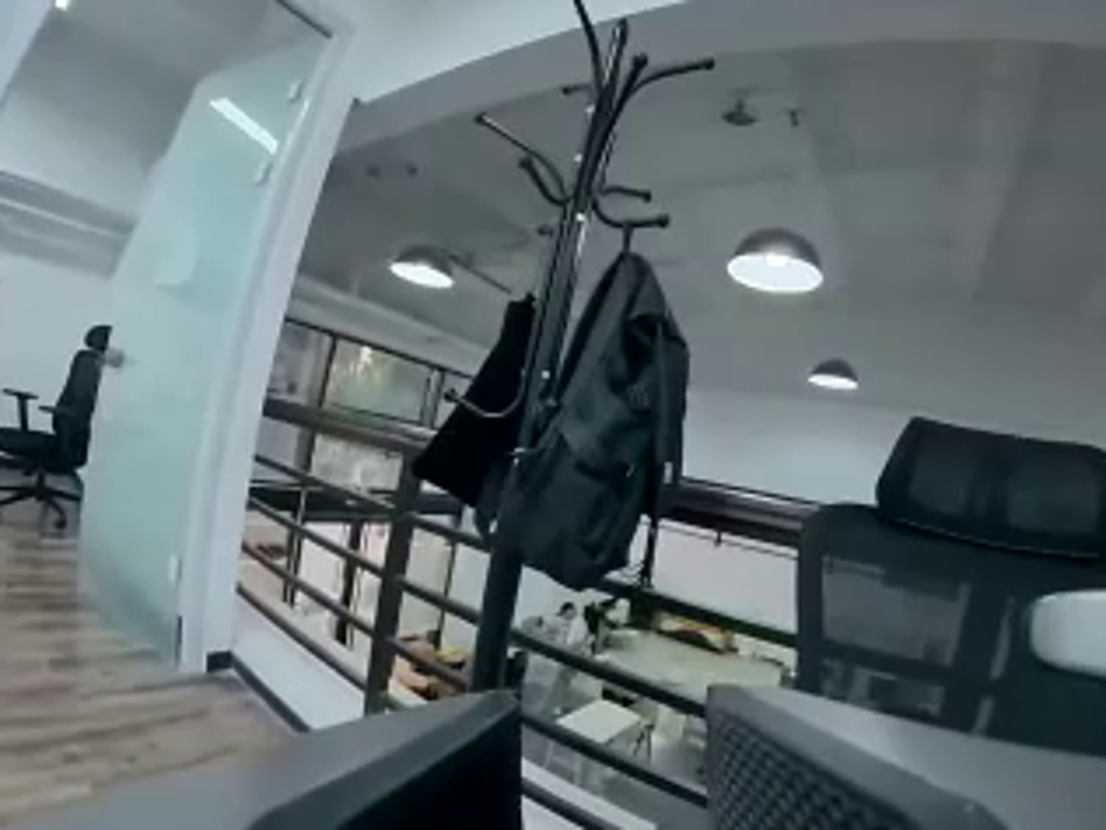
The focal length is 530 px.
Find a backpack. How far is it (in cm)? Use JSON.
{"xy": [603, 457], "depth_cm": 56.7}
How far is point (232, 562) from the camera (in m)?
1.545
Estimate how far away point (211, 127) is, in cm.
165.3
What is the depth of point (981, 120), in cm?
243.0
